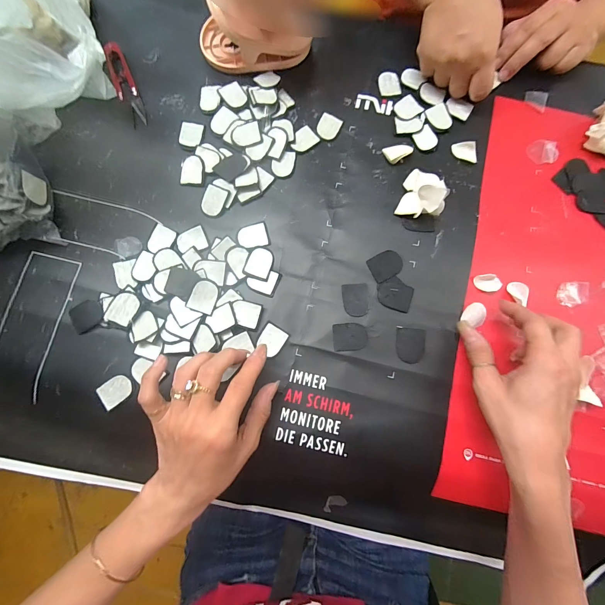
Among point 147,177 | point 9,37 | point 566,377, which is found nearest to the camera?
point 9,37

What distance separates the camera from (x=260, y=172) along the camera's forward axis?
324mm

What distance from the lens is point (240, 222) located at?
0.320m

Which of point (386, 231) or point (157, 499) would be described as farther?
point (386, 231)

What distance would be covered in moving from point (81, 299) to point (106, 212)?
94 millimetres

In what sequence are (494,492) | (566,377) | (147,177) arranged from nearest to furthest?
(566,377), (494,492), (147,177)

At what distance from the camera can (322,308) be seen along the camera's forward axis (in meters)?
0.312

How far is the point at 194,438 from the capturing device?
222 mm

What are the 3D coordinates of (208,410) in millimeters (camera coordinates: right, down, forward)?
(-72, 82, 229)

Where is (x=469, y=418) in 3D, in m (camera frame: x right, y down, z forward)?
(0.165, 0.115, 0.298)

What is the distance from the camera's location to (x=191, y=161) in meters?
0.326

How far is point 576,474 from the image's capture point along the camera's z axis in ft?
0.961

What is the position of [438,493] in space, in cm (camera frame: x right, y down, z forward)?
(13.1, 18.3, 29.0)

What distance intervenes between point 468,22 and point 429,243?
208 millimetres

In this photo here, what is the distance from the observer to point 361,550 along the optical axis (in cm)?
35.7

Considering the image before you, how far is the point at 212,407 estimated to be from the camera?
0.233 metres

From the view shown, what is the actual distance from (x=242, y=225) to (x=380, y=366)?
0.204 meters

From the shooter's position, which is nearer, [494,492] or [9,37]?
[9,37]

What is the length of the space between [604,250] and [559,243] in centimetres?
4.8

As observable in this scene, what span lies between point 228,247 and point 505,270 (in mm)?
293

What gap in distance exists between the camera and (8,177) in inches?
10.82

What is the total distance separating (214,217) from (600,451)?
45.2 centimetres

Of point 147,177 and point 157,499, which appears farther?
point 147,177
